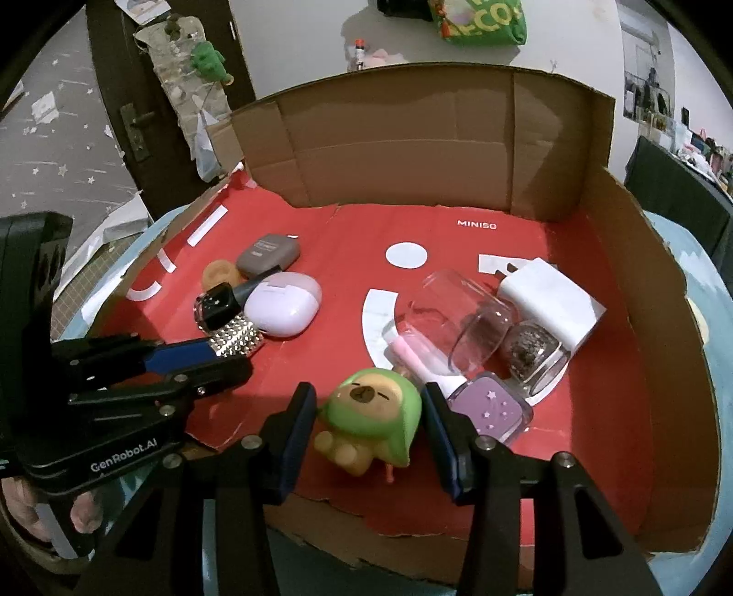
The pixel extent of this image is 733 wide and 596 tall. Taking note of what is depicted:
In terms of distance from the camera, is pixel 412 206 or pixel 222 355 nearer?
pixel 222 355

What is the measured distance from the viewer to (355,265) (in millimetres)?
213

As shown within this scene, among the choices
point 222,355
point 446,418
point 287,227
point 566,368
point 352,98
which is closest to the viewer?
point 446,418

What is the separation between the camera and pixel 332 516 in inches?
3.64

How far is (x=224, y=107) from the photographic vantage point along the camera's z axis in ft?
2.92

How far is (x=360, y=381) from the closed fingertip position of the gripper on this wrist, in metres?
0.02

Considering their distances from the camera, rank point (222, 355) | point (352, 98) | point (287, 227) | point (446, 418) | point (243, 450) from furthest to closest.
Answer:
point (287, 227)
point (352, 98)
point (222, 355)
point (446, 418)
point (243, 450)

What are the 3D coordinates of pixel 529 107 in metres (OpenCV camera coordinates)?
(0.126, -0.163, 0.144)

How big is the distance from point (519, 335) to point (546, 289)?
1.55 inches

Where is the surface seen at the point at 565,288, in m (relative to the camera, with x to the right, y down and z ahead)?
(0.116, -0.017, 0.134)

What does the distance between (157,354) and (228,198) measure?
7.84 inches

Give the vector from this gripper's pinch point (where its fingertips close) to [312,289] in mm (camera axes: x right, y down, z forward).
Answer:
(-35, -54, 42)

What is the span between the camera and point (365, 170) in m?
0.24

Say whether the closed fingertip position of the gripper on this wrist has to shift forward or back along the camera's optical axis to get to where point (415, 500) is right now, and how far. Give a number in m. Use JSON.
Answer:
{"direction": "back", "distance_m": 0.026}

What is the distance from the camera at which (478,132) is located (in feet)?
0.59

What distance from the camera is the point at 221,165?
0.24 m

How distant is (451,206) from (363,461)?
0.23 metres

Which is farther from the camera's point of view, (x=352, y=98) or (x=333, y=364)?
(x=352, y=98)

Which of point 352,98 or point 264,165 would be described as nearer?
point 352,98

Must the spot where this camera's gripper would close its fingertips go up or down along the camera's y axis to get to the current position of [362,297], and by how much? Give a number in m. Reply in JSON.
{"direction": "up", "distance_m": 0.050}

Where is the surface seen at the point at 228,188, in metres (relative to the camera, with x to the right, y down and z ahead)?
(-0.151, -0.141, 0.256)

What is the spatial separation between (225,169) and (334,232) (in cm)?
14.9

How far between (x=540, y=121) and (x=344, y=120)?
0.560 feet

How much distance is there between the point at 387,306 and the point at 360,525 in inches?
5.04

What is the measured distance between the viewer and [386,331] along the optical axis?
0.550ft

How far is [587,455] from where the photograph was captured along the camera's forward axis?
9.4cm

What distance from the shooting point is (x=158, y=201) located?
801mm
